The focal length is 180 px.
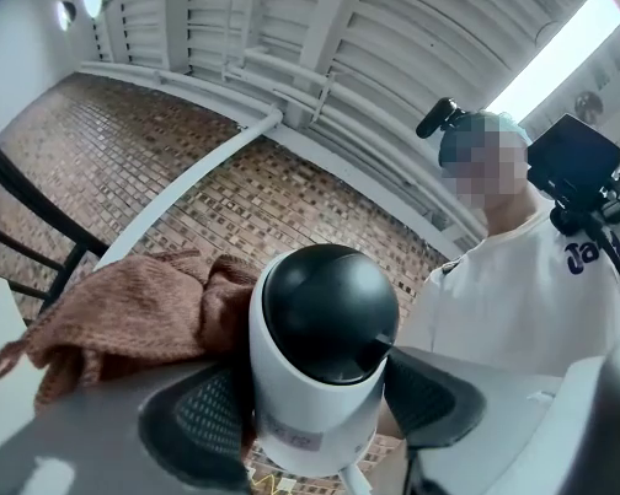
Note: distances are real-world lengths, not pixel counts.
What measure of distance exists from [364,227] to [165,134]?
70.80 inches

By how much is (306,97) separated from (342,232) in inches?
42.94

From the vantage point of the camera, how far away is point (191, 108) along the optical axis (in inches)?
55.29

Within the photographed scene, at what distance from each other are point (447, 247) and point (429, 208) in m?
0.526

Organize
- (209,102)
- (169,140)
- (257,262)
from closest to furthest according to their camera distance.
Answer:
(257,262)
(169,140)
(209,102)

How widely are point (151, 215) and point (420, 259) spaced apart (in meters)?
1.854

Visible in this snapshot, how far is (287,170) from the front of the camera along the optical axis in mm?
1367

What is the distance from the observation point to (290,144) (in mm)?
1489

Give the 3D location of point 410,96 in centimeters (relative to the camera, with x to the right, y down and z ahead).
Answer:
(79.4, -125.3, 117.8)

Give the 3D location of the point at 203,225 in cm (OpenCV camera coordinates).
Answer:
(-63.1, -13.7, 103.1)

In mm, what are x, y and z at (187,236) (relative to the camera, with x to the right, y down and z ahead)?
(-708, -71, 980)

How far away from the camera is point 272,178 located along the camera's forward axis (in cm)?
129.7

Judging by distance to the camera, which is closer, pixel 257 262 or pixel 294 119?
pixel 257 262

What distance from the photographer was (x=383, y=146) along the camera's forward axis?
1285mm

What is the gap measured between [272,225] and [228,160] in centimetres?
63.5

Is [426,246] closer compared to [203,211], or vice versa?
[203,211]

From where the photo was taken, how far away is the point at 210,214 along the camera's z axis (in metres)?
1.071

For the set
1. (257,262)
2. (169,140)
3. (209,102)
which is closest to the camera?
(257,262)

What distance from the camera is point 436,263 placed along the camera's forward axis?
4.746ft

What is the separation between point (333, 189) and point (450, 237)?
50.86 inches

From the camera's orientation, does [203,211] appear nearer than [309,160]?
Yes

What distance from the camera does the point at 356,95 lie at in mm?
1111

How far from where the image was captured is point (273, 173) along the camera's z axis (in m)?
1.321
